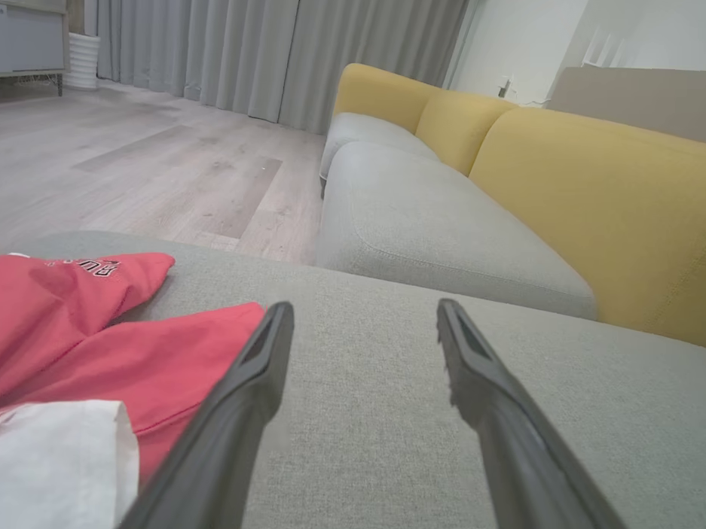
[INFO] depth at the surface at (378,47): 11 feet
[INFO] closest between the surface at (270,513) and the surface at (610,220): the surface at (270,513)
[INFO] viewer distance to the surface at (516,169): 4 feet
